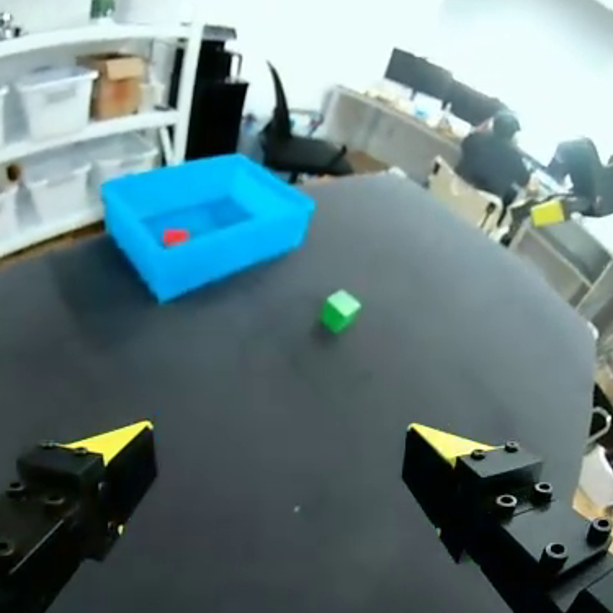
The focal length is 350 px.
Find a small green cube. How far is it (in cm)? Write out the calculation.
Position in the image: (342, 306)
Endpoints: (325, 325), (353, 297)
Size in pixels = sqrt((353 - 325)**2 + (325 - 297)**2) = 40 px
True size ~ 4.4 cm
Distance from the camera = focal length * true size / size in pixels = 350 * 4.4 / 40 = 38.5 cm
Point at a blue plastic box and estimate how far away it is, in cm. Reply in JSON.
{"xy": [252, 203], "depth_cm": 50.9}
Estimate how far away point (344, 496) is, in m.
0.25
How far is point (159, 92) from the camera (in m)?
1.33
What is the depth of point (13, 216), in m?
1.08
